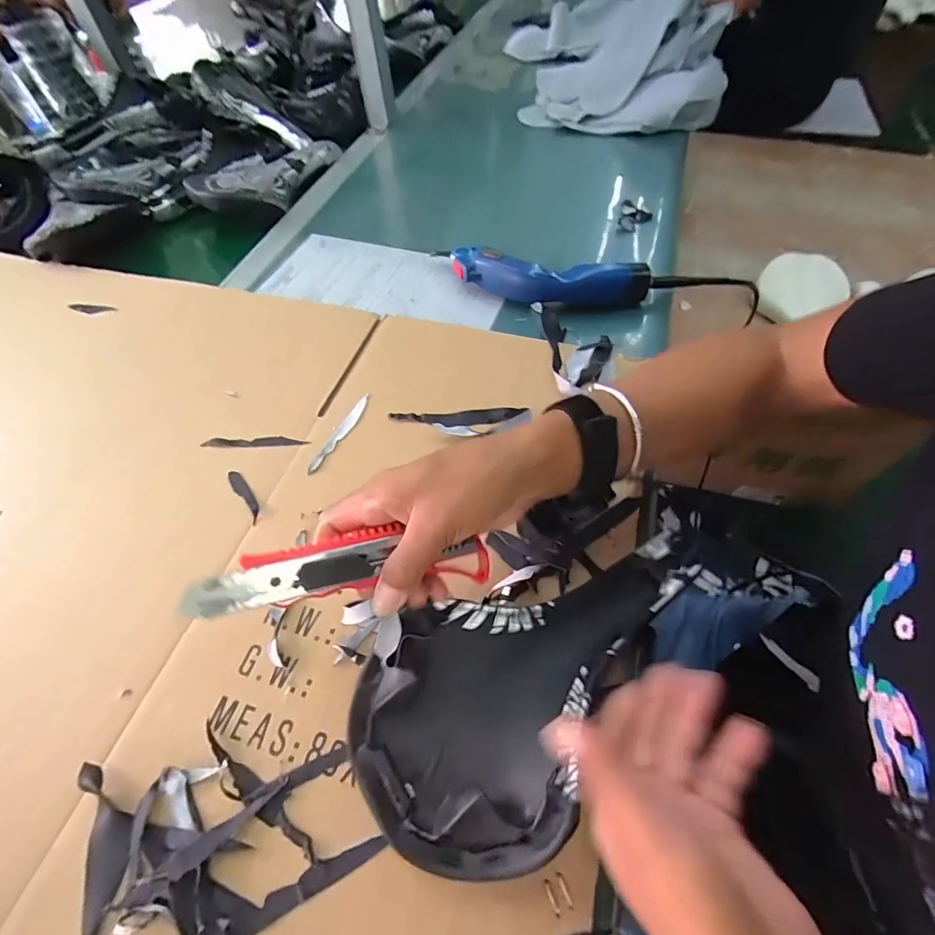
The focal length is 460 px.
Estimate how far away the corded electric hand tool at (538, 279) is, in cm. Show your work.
Edges: (452, 271), (650, 290)
Actual span parallel to the image plane: about 22.6 cm
Apparent span = sqrt((650 - 452)^2 + (290 - 271)^2) = 199 px
Depth = focal length * actual span / apparent span = 460 * 22.6 / 199 = 52.2 cm
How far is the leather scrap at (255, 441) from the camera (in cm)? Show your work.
Edges: (201, 444), (308, 441)
Actual span parallel to the image plane: about 9.6 cm
Apparent span = sqrt((308 - 201)^2 + (444 - 441)^2) = 107 px
Depth = focal length * actual span / apparent span = 460 * 9.6 / 107 = 41.3 cm
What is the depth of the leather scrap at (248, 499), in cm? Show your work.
Edges: (229, 471), (258, 517)
Actual span parallel to the image plane: about 4.5 cm
Apparent span = sqrt((258 - 229)^2 + (517 - 471)^2) = 54 px
Depth = focal length * actual span / apparent span = 460 * 4.5 / 54 = 38.3 cm
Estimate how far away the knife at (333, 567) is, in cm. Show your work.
Edges: (182, 595), (488, 550)
Actual span parallel to the image plane: about 16.8 cm
Apparent span = sqrt((488 - 182)^2 + (595 - 550)^2) = 309 px
Depth = focal length * actual span / apparent span = 460 * 16.8 / 309 = 25.0 cm
